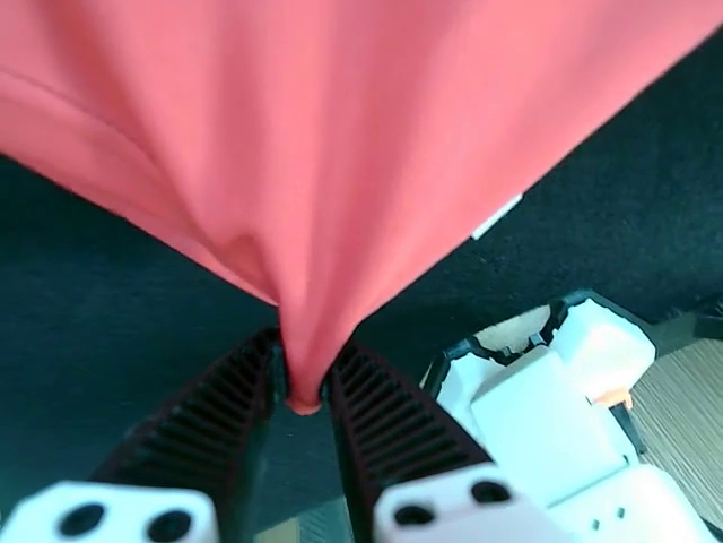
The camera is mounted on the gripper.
* **the point at (242,382) depth from viewpoint (mm):** 105
* **the point at (505,515) range from camera (mm):** 73
* **depth order the point at (440,476) vs the point at (551,286) - farther:** point at (551,286)
* **the point at (715,95) distance from the point at (200,315) (mm):** 191
